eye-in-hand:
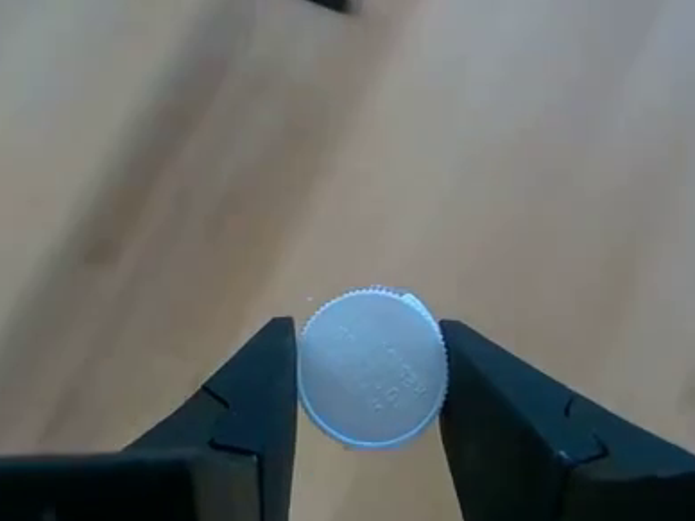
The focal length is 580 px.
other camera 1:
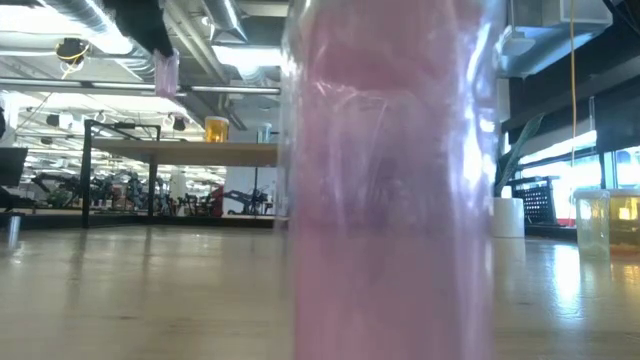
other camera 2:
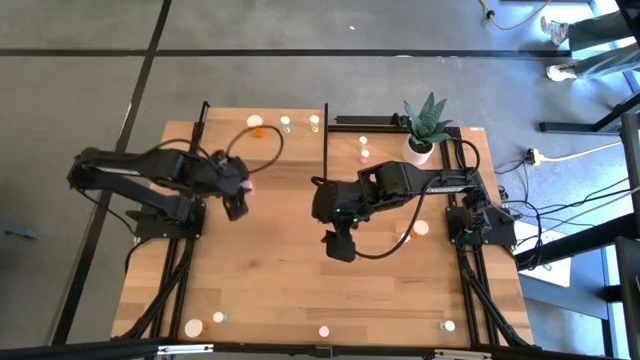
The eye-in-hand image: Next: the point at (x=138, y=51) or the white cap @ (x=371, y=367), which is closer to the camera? The white cap @ (x=371, y=367)
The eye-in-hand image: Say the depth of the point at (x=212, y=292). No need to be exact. 0.35 meters
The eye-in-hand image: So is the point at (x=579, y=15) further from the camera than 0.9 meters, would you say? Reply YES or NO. NO
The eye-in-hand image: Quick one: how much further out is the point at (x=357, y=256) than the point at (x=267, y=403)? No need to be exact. 0.28 meters
